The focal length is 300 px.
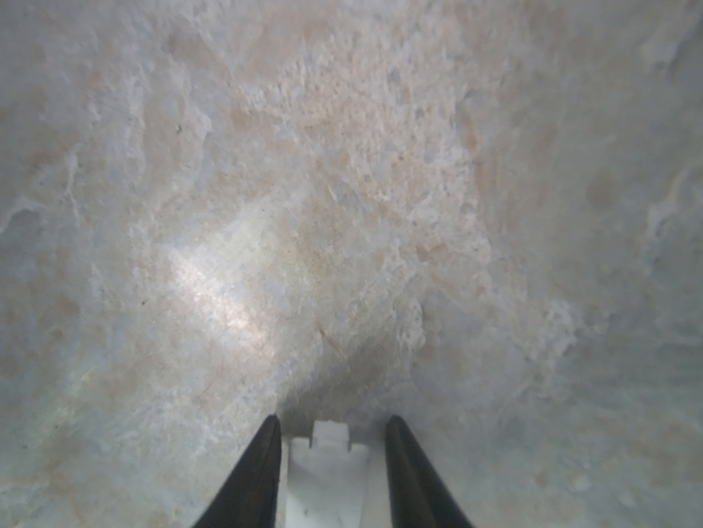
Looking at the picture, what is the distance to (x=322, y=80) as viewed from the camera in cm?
7.6

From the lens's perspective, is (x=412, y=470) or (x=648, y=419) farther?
(x=648, y=419)

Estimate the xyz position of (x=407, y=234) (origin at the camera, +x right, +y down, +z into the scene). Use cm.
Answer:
(1.5, -0.8, 8.4)

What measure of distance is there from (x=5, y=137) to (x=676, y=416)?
0.697ft

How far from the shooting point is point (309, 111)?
7.8 centimetres

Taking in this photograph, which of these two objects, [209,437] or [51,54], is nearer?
[51,54]

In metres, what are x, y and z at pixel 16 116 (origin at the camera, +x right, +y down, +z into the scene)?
(-0.096, -0.040, 0.078)

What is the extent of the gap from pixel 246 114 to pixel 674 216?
115mm

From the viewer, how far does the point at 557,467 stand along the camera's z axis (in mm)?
99

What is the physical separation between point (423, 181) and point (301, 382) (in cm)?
6.8

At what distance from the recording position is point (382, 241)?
8.5cm

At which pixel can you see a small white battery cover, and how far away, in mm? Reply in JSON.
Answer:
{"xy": [328, 461], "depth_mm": 90}

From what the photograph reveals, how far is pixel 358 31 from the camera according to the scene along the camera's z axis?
0.074 metres

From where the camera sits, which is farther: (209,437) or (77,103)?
(209,437)

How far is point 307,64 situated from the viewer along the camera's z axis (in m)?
0.075

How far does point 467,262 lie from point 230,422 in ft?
0.297

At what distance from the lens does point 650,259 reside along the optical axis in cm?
8.5

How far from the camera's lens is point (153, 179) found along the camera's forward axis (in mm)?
82
